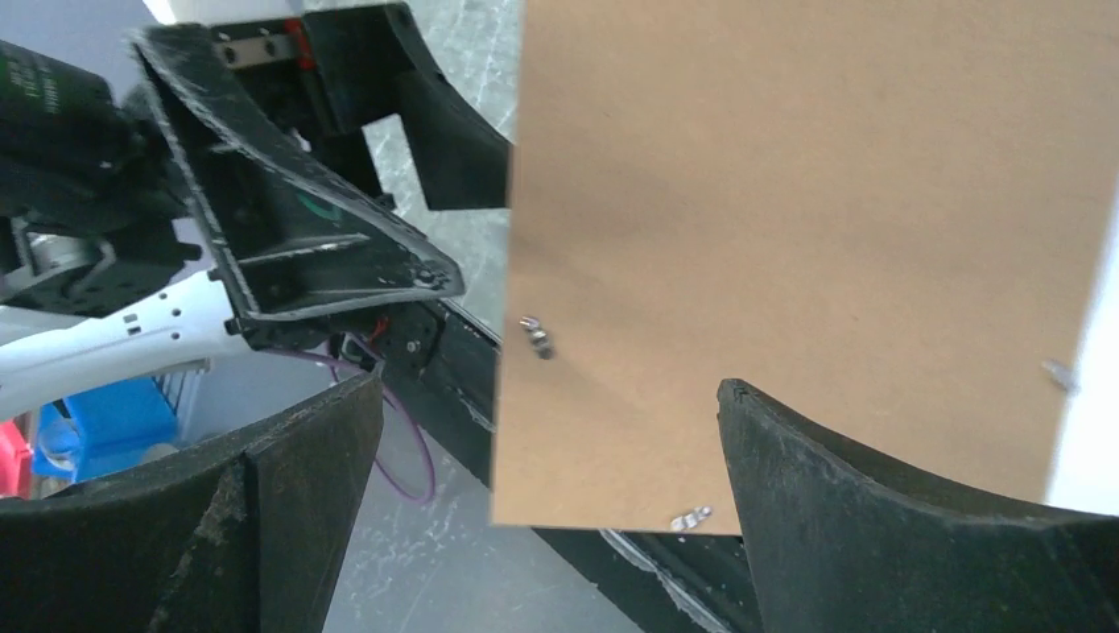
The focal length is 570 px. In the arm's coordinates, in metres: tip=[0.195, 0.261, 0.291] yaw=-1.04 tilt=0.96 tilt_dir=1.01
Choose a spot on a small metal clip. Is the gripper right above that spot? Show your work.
Small metal clip: pixel (685, 521)
Where the gripper would land: (739, 336)
Gap right in the image ≈ -0.025 m
Gap up in the image ≈ -0.099 m
Image right, in the arm's axes = (cos(yaw), sin(yaw)) = (cos(-1.04), sin(-1.04)) = (0.506, -0.862)
Image up, in the arm's axes = (-sin(yaw), cos(yaw)) = (0.862, 0.506)
Move = gap right × image right + gap up × image up = -0.025 × (0.506, -0.862) + (-0.099) × (0.862, 0.506) = (-0.098, -0.029) m
New position = tip + move = (0.195, 0.261) + (-0.098, -0.029) = (0.097, 0.232) m
Distance to move = √((-0.098)² + (-0.029)²) = 0.102 m
Lined up (within 0.02 m)? 0.102 ≥ 0.02, so no
